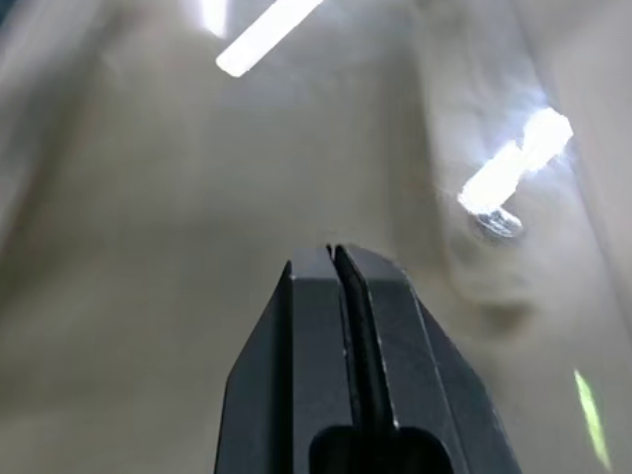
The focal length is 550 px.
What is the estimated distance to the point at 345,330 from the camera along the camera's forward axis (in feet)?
0.23

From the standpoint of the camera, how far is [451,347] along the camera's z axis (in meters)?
0.07

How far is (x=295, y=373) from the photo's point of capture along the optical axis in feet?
0.20

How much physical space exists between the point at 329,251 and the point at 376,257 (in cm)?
1.0

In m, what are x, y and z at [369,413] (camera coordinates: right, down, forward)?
(0.006, 0.020, 0.062)

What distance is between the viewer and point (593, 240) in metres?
0.16

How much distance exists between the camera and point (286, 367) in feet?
0.21

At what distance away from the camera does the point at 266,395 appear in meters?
0.06

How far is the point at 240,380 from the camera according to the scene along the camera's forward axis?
0.07 metres

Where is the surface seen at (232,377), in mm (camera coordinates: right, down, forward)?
(-10, 17, 67)

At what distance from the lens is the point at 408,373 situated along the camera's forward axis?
6.4 centimetres

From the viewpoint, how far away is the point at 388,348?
0.07 m

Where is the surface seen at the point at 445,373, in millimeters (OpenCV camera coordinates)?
(15, 16, 66)
